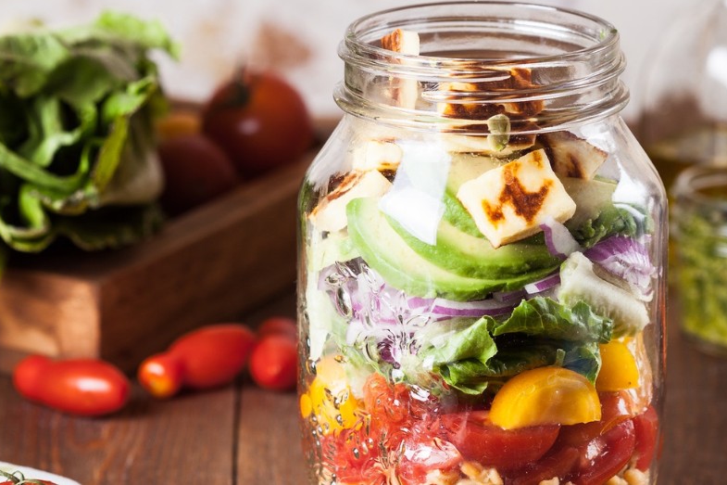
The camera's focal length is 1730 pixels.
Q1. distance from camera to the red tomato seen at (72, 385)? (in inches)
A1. Around 24.9 in

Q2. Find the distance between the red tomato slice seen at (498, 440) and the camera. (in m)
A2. Around 0.462 m

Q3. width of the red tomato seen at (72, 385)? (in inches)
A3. Around 0.8 in

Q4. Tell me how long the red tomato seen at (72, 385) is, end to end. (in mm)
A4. Around 43 mm

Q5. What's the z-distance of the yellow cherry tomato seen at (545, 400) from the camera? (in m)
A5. Around 0.456 m

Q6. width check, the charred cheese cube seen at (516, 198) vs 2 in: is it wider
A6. Nope

